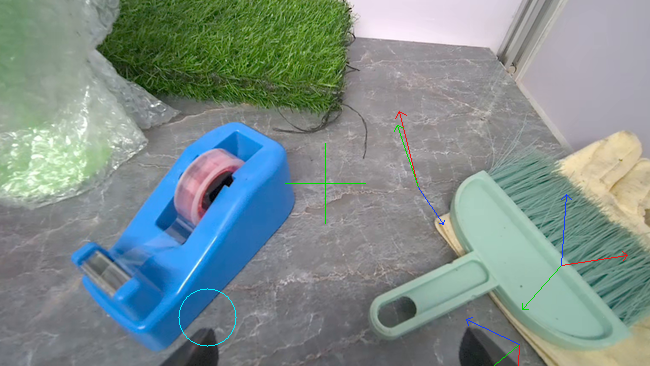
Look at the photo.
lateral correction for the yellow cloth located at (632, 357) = right
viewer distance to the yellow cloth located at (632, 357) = 15.1 centimeters
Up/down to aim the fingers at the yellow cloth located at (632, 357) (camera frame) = down
